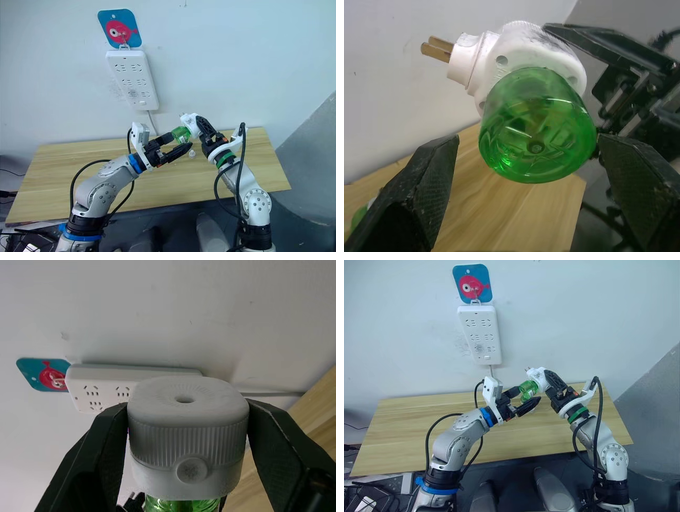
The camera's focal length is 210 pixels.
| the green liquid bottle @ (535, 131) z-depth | 8.6 cm |
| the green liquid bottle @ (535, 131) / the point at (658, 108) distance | 8.6 cm |
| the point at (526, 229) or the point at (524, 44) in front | the point at (524, 44) |
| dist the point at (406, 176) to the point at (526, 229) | 29.4 cm |
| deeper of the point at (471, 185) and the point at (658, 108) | the point at (471, 185) |
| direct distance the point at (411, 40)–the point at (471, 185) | 22.9 cm |
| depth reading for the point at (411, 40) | 26.0 cm |
